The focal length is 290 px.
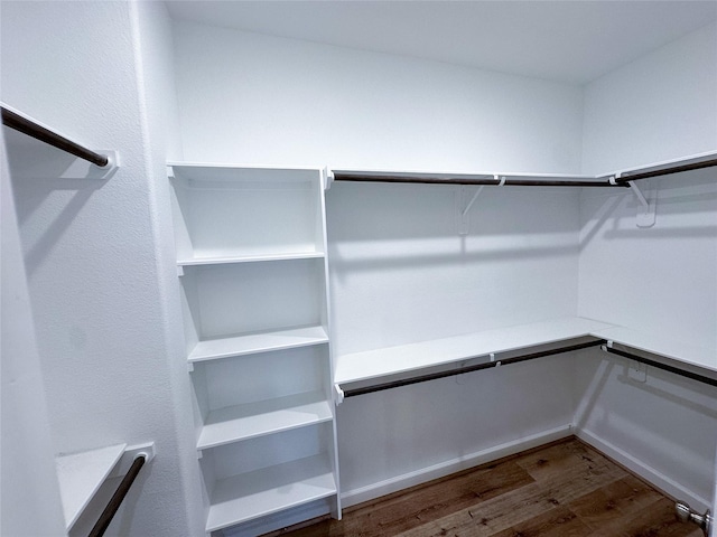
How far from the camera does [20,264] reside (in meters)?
0.38

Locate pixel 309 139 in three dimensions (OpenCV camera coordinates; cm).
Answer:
(-24, -65, 144)

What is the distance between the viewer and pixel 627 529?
151 centimetres

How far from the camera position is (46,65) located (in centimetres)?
85

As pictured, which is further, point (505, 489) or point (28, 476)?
point (505, 489)

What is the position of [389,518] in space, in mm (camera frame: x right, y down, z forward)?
(173, 1408, 1616)

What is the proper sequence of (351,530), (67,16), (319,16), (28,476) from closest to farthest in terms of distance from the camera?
(28,476) < (67,16) < (319,16) < (351,530)

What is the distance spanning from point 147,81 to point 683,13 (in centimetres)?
229

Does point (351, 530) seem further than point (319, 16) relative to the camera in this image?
Yes

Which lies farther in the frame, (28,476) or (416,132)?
(416,132)

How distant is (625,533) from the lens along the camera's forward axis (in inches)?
58.7

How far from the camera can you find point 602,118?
6.16ft

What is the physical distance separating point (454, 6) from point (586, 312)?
2.05m

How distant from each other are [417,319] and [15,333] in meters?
1.58

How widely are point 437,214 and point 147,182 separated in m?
1.38

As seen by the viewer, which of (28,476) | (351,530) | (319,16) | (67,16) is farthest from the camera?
(351,530)

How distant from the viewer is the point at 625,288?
183cm

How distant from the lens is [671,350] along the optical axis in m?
1.46

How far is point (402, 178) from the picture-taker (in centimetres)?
132

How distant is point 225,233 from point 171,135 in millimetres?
437

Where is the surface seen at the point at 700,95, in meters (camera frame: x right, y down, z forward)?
(1.72, -0.87, 1.44)

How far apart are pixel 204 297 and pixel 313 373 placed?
663 mm

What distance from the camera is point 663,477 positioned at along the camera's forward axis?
1.71 m
